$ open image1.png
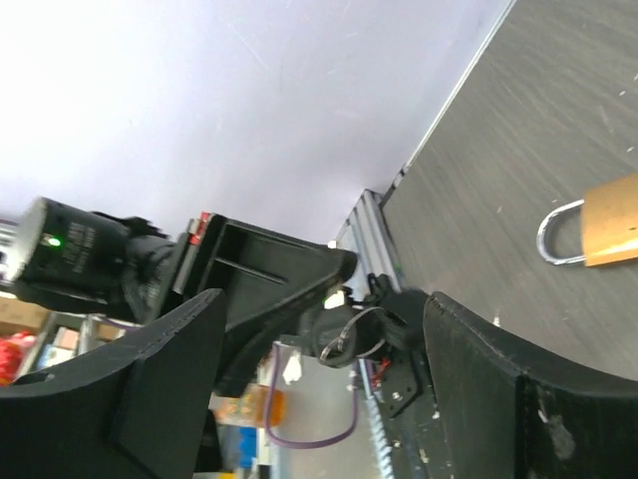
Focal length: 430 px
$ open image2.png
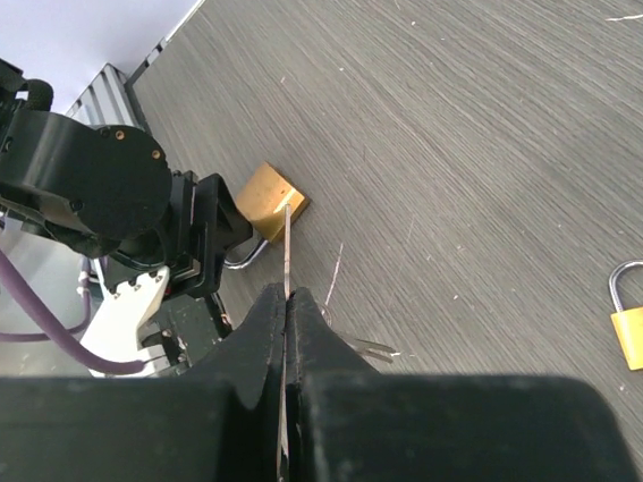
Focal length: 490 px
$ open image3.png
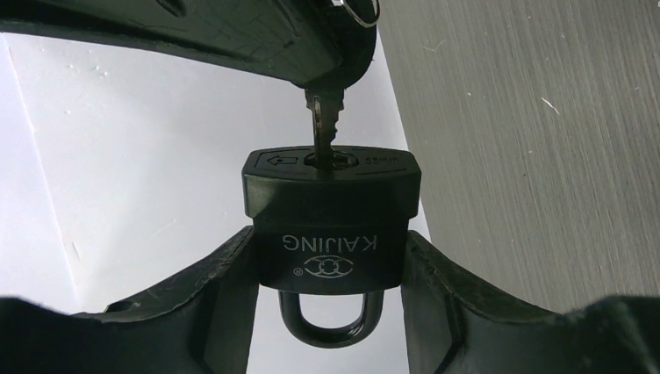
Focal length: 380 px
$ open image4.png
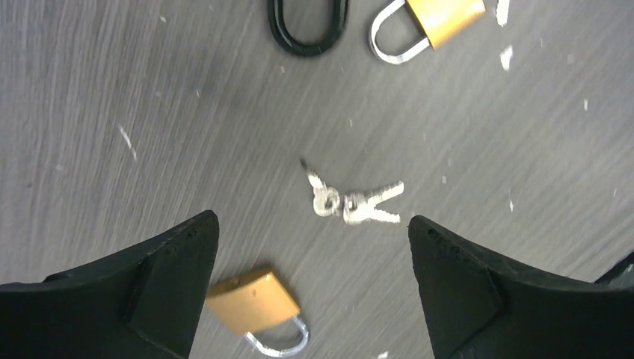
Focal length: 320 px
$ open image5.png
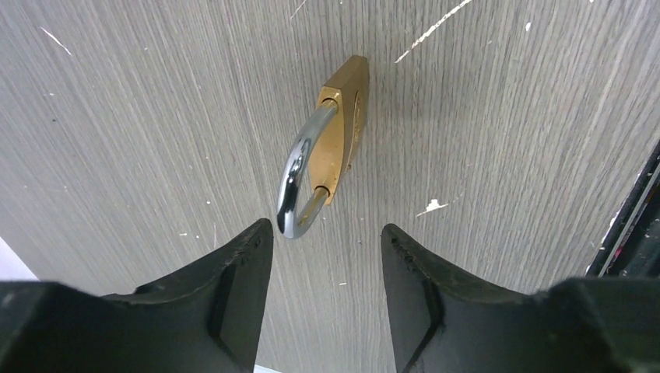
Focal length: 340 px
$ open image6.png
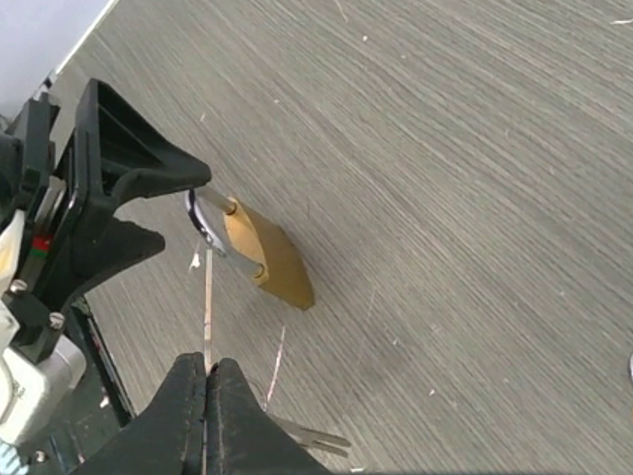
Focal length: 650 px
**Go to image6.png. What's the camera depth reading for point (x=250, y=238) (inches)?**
15.0 inches

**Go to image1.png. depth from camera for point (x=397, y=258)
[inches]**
24.8 inches

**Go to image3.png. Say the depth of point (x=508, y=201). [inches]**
17.5 inches

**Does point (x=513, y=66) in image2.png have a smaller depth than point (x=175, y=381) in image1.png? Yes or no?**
no

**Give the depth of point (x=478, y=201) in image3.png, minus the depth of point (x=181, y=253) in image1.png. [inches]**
10.1 inches

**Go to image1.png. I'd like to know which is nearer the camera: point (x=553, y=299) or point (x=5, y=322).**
point (x=553, y=299)

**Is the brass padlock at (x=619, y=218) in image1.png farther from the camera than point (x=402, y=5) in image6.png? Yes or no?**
no

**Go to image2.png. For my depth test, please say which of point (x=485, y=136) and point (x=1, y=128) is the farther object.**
point (x=485, y=136)

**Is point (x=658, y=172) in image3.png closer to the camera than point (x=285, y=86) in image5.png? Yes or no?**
no

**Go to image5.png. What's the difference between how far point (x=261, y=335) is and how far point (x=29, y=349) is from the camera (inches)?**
14.9 inches

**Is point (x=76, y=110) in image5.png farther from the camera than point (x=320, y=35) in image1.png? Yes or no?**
no

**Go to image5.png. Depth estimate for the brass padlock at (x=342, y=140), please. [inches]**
6.2 inches

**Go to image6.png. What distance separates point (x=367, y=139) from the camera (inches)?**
16.6 inches

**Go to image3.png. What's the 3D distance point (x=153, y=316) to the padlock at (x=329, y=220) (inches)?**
2.5 inches

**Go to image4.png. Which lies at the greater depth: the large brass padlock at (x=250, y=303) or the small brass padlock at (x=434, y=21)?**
the large brass padlock

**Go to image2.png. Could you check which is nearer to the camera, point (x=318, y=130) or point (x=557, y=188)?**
point (x=557, y=188)

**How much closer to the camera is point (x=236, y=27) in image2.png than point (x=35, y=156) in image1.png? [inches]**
5.2 inches

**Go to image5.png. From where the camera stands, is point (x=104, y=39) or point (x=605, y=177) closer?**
point (x=605, y=177)

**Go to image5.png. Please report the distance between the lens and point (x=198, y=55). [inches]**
8.3 inches

